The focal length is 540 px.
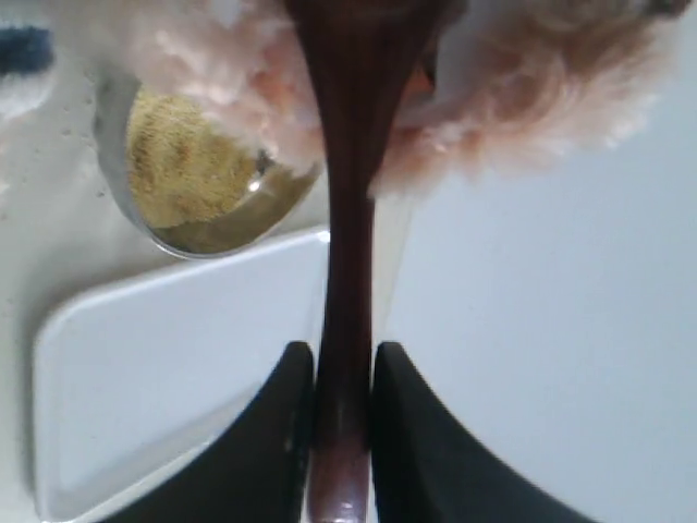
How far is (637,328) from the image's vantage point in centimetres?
46.9

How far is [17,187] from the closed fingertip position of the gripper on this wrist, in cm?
22.4

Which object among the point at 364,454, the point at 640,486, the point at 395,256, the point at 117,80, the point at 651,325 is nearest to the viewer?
the point at 364,454

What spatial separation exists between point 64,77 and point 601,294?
445mm

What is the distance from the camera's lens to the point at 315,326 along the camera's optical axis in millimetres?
545

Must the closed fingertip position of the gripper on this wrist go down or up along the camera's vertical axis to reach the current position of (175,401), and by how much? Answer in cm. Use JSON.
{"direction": "down", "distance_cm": 9.7}

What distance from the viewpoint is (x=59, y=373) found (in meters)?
0.330

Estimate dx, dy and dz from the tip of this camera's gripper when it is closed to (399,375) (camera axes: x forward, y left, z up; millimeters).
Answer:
(-21, -10, 7)

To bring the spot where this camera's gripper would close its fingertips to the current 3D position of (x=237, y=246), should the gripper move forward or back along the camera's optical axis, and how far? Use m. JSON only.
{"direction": "forward", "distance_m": 0.188}

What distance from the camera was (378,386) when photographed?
100mm

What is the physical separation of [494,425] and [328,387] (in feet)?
1.823

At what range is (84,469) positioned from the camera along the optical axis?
0.383 metres

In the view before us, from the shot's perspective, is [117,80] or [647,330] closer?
[117,80]

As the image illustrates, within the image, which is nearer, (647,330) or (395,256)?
(647,330)

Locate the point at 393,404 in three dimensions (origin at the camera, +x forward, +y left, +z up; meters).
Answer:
(0.090, -0.008, -0.028)

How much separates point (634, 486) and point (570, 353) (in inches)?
5.20

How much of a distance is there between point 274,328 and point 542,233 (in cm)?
26.6

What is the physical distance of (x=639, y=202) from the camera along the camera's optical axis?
0.444m

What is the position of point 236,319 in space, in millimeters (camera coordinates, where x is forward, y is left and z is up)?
(442, 90, -67)

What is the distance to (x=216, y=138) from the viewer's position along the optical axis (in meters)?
0.294

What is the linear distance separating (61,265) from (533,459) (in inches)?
19.78

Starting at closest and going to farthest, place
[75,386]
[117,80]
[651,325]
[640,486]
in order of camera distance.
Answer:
[117,80], [75,386], [651,325], [640,486]

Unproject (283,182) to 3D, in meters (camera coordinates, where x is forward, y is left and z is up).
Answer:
(0.331, 0.039, 0.035)

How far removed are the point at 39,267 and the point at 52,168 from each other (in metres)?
0.057

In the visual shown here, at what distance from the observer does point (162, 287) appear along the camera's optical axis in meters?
0.364

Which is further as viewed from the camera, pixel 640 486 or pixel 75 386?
pixel 640 486

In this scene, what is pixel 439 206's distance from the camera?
0.581 meters
